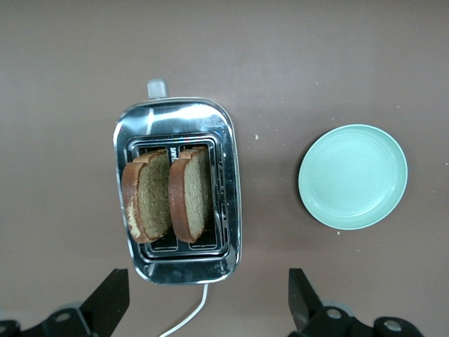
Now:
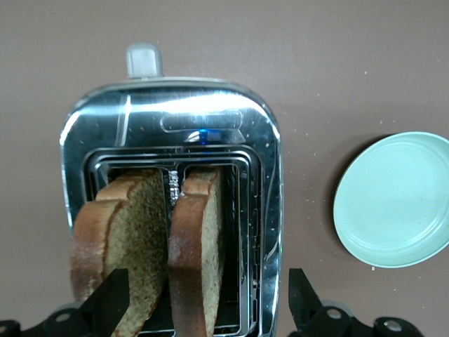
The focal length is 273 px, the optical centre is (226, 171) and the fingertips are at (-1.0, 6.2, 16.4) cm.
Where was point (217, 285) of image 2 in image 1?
[201, 215]
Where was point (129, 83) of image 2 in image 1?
[148, 102]
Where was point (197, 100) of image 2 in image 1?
[184, 109]
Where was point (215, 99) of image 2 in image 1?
[193, 108]
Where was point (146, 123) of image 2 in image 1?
[157, 123]
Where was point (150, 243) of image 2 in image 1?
[162, 193]
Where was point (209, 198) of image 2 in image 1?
[191, 161]
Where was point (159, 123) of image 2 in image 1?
[164, 122]
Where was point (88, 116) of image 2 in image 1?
[127, 120]
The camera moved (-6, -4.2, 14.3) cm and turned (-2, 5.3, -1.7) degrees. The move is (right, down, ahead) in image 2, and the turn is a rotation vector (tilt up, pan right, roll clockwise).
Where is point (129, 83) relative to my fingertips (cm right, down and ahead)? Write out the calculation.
In image 1: (148, 102)
Lens distortion: small
Corrected for the turn = (148, 102) rotated by (2, -5.3, 1.7) degrees = (121, 87)
Shift in x = 121 - 129 = -8 px, too small to triangulate
Depth by eye: about 17.4 cm
Right of the camera = (x - centre x) * depth / focal length = (129 - 226) * 17.4 / 273 = -6.2 cm
Down from the camera = (y - centre y) * depth / focal length = (83 - 171) * 17.4 / 273 = -5.6 cm
From the fingertips = (right, down, depth) - fingertips = (-6.2, -5.6, 17.4) - (-1.0, 6.2, 16.4) = (-5.2, -11.8, 1.0) cm
If I closed now, would that point be between the fingertips? no
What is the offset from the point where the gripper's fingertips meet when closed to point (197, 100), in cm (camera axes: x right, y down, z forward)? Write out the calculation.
In image 1: (184, 109)
Lens distortion: small
Corrected for the turn = (184, 109) rotated by (2, -5.3, 1.7) degrees = (159, 96)
Shift in x = 159 - 197 = -38 px
Pixels from centre = 159 - 226 = -67 px
Depth = (focal length * move right - pixels from centre * move ahead) / shift = (273 * (-6) - (-67) * 14.3) / (-38) = (-1638 - (-958.1)) / (-38) = -679.9 / (-38) = 17.9 cm
Right of the camera = (x - centre x) * depth / focal length = (197 - 226) * 17.9 / 273 = -1.9 cm
Down from the camera = (y - centre y) * depth / focal length = (100 - 171) * 17.9 / 273 = -4.7 cm
From the fingertips = (right, down, depth) - fingertips = (-1.9, -4.7, 17.9) - (-1.0, 6.2, 16.4) = (-0.9, -10.9, 1.5) cm
If I closed now, would that point be between the fingertips? no
